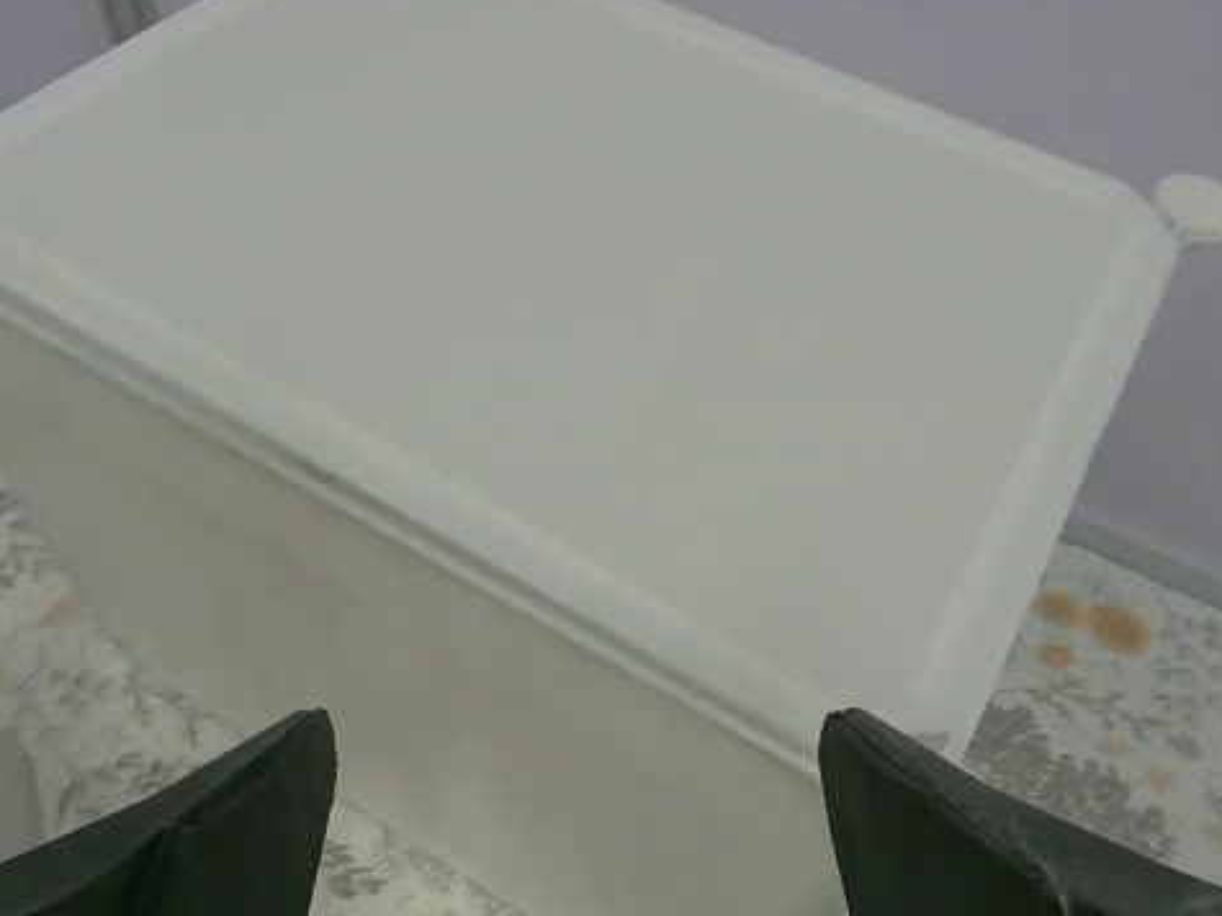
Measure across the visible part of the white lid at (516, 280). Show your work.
Actual size ≈ 39.4 cm
Opposite edges: (60, 85), (1061, 514)
Apparent size = √((1061 - 60)² + (514 - 85)²) = 1089 px
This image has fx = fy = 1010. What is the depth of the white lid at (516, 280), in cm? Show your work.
Distance = focal length × actual size / apparent size = 1010 × 39.4 / 1089 = 36.5 cm
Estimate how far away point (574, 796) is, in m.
0.36
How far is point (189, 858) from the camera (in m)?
0.10
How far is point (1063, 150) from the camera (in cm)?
55.3
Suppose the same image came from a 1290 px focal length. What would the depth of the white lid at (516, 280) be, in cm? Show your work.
Distance = focal length × actual size / apparent size = 1290 × 39.4 / 1089 = 46.7 cm
